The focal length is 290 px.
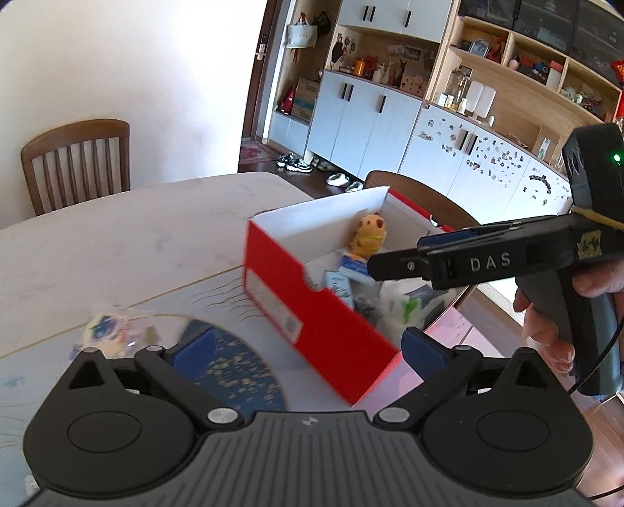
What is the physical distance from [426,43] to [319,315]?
2.236 m

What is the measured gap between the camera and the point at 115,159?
2.895 ft

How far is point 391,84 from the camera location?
203.6cm

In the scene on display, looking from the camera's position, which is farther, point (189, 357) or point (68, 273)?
point (68, 273)

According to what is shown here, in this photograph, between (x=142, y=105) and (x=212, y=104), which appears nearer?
(x=142, y=105)

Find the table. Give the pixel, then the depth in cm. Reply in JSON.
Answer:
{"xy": [117, 242], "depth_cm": 38.0}

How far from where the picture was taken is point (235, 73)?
104.5 cm

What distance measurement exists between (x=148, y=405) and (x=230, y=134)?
136.9cm

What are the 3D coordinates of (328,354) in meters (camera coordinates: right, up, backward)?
(0.019, -0.092, -0.276)

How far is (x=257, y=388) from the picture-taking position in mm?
274

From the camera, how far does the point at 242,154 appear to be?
8.827 ft

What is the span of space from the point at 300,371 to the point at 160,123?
111.9 cm

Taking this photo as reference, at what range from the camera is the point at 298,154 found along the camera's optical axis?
2.764 meters

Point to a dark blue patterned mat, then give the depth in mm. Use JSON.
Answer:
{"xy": [238, 363], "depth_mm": 292}

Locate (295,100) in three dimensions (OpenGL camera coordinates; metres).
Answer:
(-0.135, 1.553, -2.540)

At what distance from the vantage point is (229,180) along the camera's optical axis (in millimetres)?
601

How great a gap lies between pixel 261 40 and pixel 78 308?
308.4 centimetres

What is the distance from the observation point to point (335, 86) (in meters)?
2.153

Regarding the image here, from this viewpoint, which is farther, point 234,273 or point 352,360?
point 234,273
